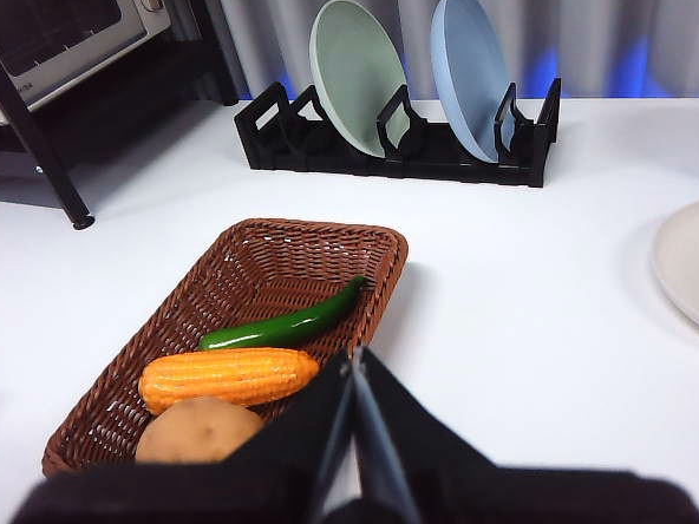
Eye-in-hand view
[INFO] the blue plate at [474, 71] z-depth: 64.4 centimeters
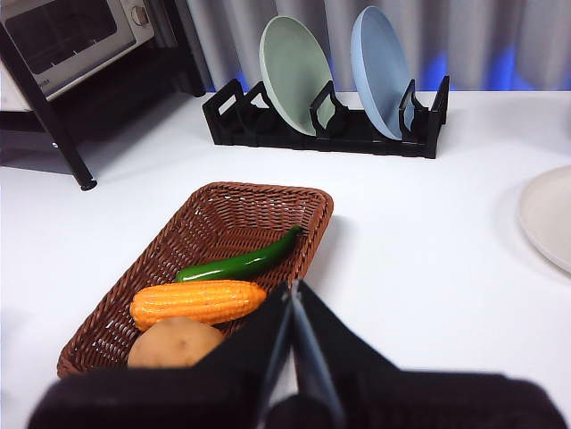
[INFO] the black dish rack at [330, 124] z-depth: 69.9 centimeters
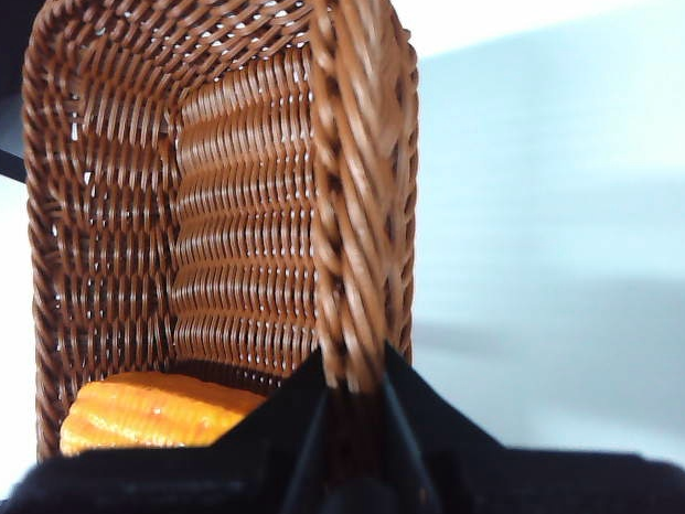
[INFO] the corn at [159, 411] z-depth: 19.1 centimeters
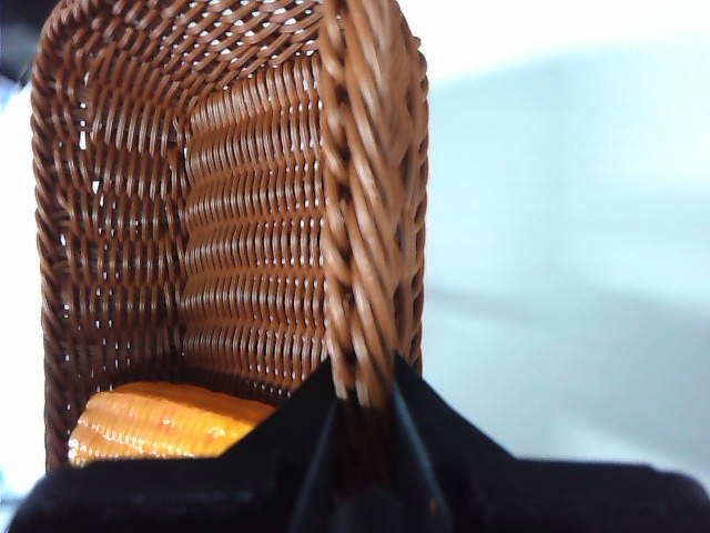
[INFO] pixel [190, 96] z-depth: 23.8 centimeters
